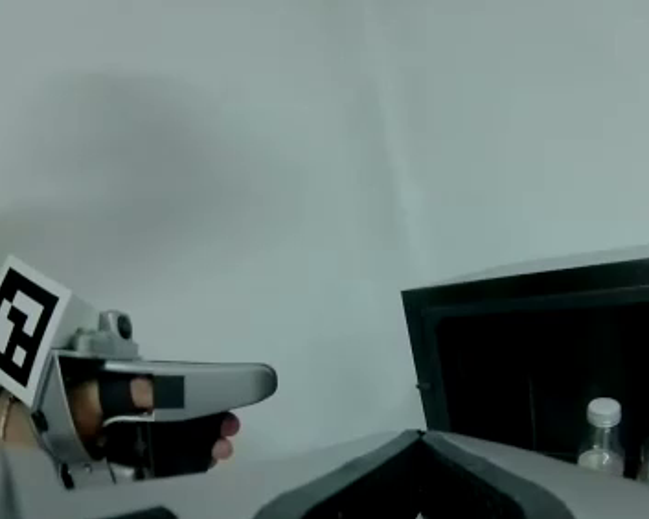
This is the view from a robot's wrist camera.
Camera-to-point at [274, 332] range?
0.563 metres
Tell me by how much the point at [412, 396] is farther from the camera than the point at [197, 234].
0.118 metres
Depth check: which is nearer the camera, the point at [440, 394] or the point at [243, 256]?
the point at [440, 394]
Please compute the straight-line distance between the white-capped bottle at [603, 437] and the point at [412, 396].
0.499 metres
How far are the point at [274, 332] and the point at [197, 234] from each other?
0.231 metres
What is the true 3D distance from the point at [243, 256] to the point at [440, 394]?
0.436 metres
